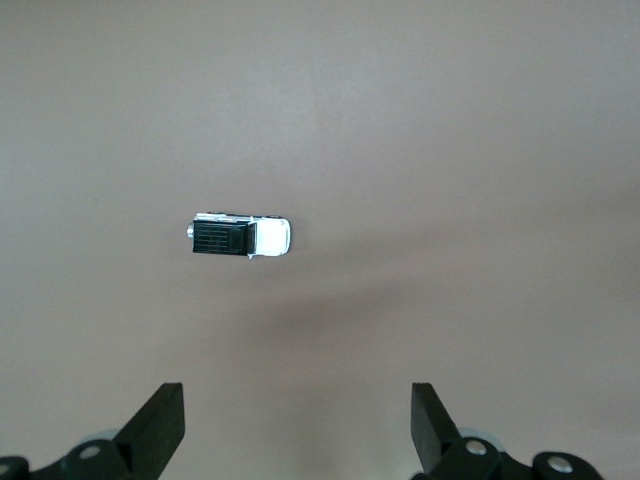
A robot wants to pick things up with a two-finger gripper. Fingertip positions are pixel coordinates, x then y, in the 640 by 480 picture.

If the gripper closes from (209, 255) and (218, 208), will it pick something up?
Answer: Yes

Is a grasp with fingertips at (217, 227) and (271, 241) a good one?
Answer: No

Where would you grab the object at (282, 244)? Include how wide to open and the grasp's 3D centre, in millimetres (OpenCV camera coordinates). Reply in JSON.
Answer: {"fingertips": [[243, 261], [245, 207]], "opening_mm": 74, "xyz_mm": [-106, -13, 524]}

